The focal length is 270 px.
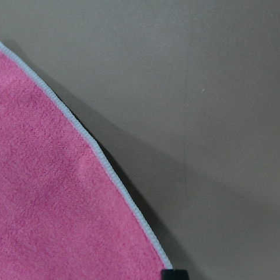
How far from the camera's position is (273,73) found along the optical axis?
181 mm

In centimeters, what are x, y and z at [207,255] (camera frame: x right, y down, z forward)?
(5.1, 8.8, 20.3)

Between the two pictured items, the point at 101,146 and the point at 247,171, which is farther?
the point at 101,146

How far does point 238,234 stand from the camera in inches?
7.69

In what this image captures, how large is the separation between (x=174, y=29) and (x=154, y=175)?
111 mm

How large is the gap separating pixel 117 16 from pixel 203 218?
16.8cm

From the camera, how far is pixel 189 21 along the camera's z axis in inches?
7.61

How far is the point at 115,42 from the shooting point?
0.210 metres

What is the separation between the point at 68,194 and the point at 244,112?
150 millimetres

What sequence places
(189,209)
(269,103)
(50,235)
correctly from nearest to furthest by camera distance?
1. (269,103)
2. (189,209)
3. (50,235)

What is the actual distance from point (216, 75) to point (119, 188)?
11.1 centimetres

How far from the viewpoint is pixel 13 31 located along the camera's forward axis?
0.234 m

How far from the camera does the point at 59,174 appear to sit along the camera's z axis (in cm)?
22.3

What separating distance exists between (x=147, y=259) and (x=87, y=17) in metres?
0.192

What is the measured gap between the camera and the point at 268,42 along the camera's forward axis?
0.180 m

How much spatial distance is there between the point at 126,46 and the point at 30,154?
11.9cm

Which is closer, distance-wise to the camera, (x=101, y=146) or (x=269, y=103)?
(x=269, y=103)

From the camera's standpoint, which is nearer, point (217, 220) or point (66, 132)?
point (217, 220)

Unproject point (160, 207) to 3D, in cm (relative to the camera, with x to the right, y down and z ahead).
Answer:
(1.6, 5.3, 21.0)

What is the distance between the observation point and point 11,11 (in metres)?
0.233

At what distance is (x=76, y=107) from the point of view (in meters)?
0.223

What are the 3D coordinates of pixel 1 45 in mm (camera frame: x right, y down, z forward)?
(-120, -82, 237)

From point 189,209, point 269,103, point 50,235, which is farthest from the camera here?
point 50,235
